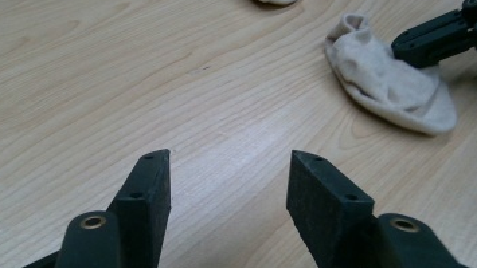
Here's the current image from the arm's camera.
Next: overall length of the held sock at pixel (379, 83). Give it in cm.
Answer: Roughly 11.1 centimetres at its longest.
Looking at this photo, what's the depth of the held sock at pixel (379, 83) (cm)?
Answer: That's 19.5 centimetres.
